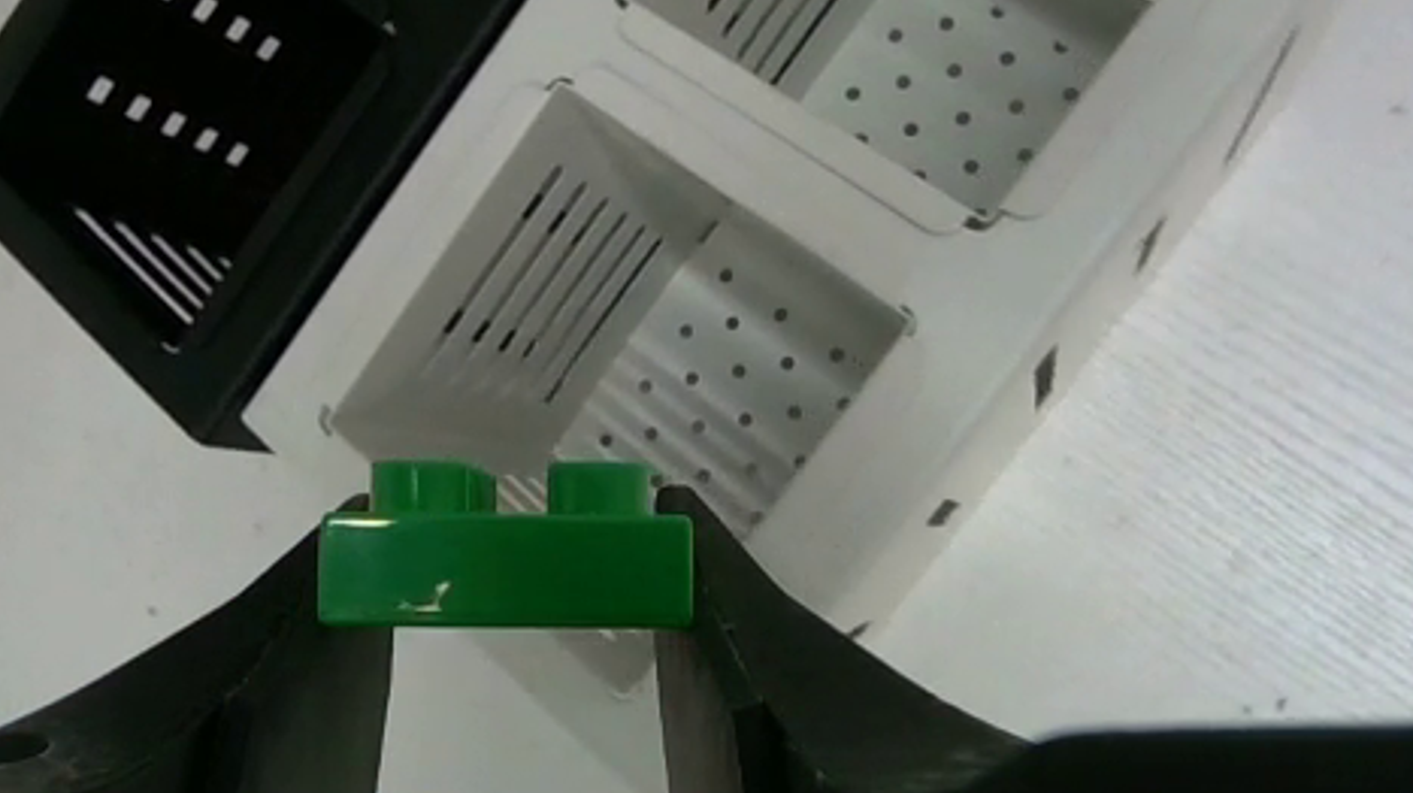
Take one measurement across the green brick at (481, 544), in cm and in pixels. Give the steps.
Actual size ≈ 3.4 cm
Endpoints: (319, 544), (691, 544)
Size in pixels = 691 - 319 = 372 px
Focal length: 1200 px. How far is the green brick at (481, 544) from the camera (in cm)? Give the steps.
Depth = focal length · actual size / size in pixels = 1200 · 3.4 / 372 = 11.0 cm
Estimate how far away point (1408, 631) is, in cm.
26.0
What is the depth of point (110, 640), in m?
0.392
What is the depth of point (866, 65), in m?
0.295
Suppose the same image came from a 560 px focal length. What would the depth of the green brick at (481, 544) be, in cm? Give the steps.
Depth = focal length · actual size / size in pixels = 560 · 3.4 / 372 = 5.1 cm
